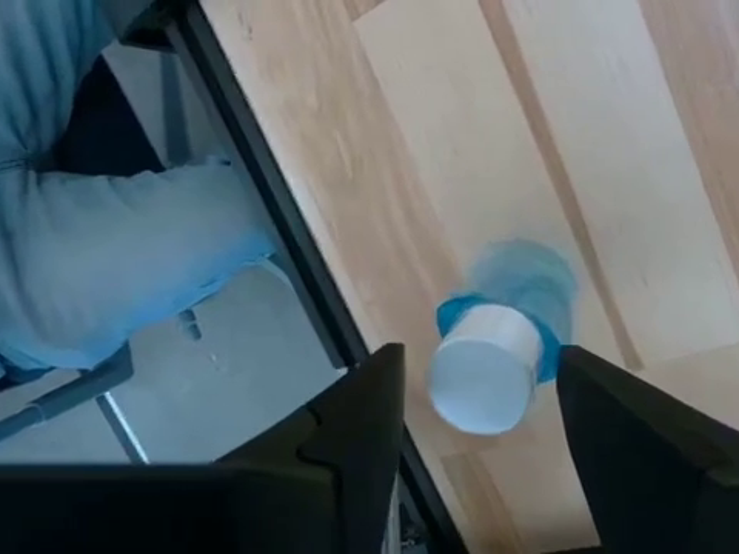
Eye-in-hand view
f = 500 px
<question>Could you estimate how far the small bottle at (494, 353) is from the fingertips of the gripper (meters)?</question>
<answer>0.006 m</answer>
